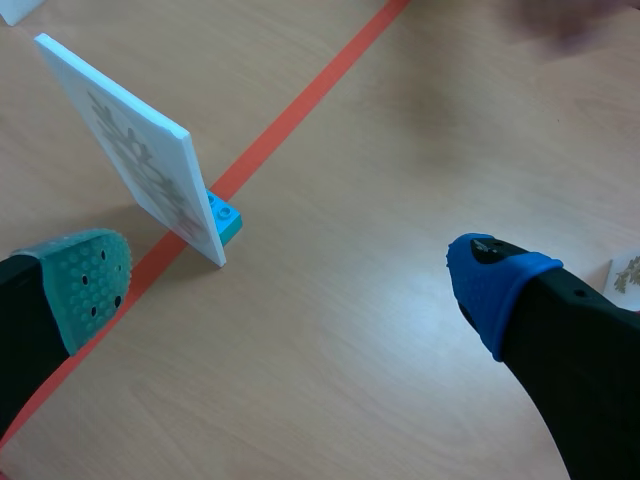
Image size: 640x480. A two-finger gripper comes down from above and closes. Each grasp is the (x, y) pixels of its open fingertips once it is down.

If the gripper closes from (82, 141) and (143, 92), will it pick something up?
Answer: Yes

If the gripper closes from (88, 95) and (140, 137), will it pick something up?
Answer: No

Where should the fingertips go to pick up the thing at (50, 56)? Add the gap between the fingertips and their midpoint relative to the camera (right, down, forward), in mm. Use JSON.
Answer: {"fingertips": [[92, 165], [172, 100]], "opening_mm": 53, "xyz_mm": [-98, -55, 199]}

